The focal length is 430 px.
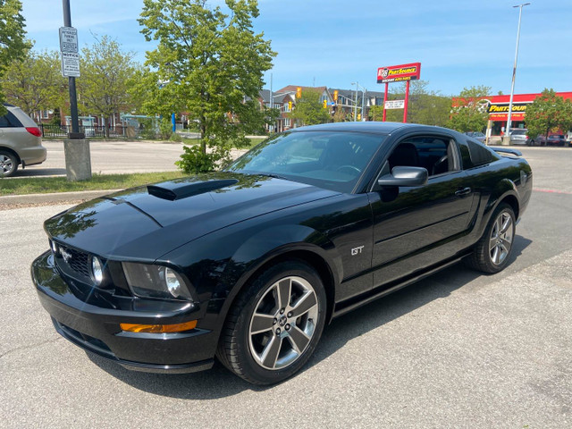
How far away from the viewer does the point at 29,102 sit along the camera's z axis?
3622 cm

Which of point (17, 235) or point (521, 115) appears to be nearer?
point (17, 235)

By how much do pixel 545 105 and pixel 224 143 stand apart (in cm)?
5309

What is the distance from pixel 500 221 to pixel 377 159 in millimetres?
2094

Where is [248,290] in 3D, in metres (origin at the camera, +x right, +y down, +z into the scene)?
(-0.20, 0.42, 2.34)

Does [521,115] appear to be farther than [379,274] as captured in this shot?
Yes

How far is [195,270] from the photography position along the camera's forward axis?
217cm

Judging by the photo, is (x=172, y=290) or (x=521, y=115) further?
(x=521, y=115)

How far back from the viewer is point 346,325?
133 inches

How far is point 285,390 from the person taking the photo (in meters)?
2.54

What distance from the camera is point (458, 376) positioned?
2.70 meters

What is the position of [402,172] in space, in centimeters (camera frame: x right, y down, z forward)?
(84, -30, 308)

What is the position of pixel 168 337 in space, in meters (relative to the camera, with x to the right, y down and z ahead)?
(-0.59, 0.62, 2.15)

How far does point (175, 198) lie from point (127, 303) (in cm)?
94

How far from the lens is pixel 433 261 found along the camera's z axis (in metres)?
3.71

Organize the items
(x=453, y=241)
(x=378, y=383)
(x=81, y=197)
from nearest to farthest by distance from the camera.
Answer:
(x=378, y=383)
(x=453, y=241)
(x=81, y=197)

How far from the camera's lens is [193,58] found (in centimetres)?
1009

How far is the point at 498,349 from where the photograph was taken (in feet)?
10.0

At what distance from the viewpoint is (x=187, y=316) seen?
7.01 ft

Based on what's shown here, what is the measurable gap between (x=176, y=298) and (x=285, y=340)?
837 mm

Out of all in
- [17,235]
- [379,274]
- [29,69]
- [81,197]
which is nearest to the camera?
[379,274]

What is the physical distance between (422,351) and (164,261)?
6.31 ft

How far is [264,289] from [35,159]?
10.9m
